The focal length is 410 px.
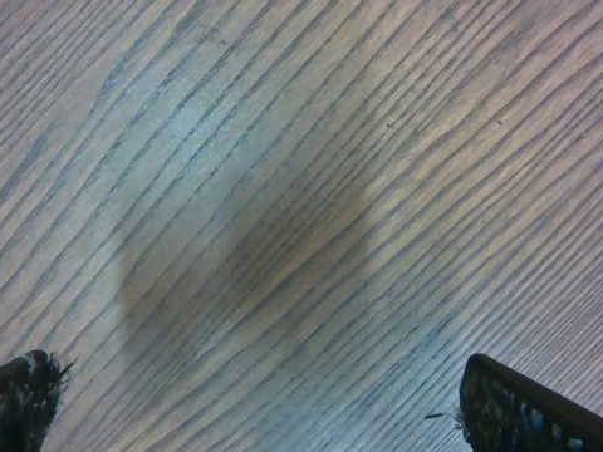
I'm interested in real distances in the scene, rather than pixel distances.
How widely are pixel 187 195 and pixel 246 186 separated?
0.027 meters

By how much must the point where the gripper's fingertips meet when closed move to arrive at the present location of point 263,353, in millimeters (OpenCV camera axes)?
(-10, 25, 96)

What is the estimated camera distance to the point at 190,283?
0.184 m

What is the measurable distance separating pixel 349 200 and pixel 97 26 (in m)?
0.136

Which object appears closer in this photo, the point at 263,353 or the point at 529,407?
the point at 529,407

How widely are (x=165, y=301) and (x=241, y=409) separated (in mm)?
63

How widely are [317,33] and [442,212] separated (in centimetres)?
10.0

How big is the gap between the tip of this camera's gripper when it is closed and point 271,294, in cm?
9.5

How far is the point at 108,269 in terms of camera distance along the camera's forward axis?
17.8cm

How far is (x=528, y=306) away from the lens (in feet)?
0.675

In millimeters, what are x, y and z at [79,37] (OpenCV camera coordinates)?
(-97, -83, 169)

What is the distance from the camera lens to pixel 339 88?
0.608 ft

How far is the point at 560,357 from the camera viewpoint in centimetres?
21.0

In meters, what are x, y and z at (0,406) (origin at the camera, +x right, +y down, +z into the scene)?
(-0.054, 0.033, 0.069)

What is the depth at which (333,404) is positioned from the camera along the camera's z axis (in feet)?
0.647

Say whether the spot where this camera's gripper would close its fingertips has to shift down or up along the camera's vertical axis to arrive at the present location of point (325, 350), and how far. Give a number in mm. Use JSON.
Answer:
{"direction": "down", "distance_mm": 25}

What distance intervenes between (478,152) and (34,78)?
0.203m

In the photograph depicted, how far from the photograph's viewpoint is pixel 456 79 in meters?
0.192

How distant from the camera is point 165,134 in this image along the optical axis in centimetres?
17.7

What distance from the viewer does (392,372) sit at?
0.200 m

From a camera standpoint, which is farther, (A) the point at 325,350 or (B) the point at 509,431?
(A) the point at 325,350

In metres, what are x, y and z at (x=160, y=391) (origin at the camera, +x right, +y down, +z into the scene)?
(-0.066, 0.078, 0.186)

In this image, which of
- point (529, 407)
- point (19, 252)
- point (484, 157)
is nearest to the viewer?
point (529, 407)

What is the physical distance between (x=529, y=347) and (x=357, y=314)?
3.43 inches

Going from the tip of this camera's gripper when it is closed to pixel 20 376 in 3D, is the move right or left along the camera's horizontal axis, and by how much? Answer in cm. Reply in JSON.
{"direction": "left", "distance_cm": 4.6}

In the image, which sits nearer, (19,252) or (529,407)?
(529,407)

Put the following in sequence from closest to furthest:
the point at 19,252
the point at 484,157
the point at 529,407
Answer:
the point at 529,407, the point at 19,252, the point at 484,157
